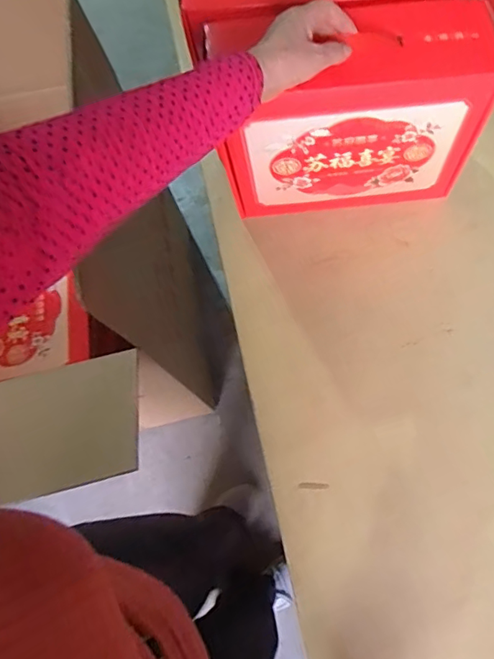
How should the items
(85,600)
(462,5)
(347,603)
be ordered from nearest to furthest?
1. (85,600)
2. (462,5)
3. (347,603)

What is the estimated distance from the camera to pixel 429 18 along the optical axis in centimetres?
51.5

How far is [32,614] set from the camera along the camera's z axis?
0.27 meters

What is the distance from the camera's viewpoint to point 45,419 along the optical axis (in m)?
0.78

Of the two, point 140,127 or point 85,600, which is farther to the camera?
point 140,127

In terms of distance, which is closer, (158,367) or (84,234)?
(84,234)

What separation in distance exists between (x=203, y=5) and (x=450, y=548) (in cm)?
71.9

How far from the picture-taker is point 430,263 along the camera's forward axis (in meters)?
0.71

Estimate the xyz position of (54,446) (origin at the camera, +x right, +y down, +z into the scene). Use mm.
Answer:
(-260, 157, 763)

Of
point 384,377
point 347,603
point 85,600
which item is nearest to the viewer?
point 85,600

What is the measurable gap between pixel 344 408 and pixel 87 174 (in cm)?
45.5

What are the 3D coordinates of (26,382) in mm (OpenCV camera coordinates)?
(-330, 73, 837)

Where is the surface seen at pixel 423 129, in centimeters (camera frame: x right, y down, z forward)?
(22.4, -25.4, 57.5)

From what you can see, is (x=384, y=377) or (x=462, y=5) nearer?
(x=462, y=5)

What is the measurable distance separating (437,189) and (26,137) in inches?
22.96

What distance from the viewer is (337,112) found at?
0.54 m

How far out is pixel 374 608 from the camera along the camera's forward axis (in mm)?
595

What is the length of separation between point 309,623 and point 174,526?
0.900ft

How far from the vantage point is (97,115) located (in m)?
0.37

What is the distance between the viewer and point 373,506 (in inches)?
24.76

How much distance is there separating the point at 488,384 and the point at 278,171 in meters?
0.41

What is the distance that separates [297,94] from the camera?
51.4cm

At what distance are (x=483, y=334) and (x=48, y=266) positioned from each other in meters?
0.56
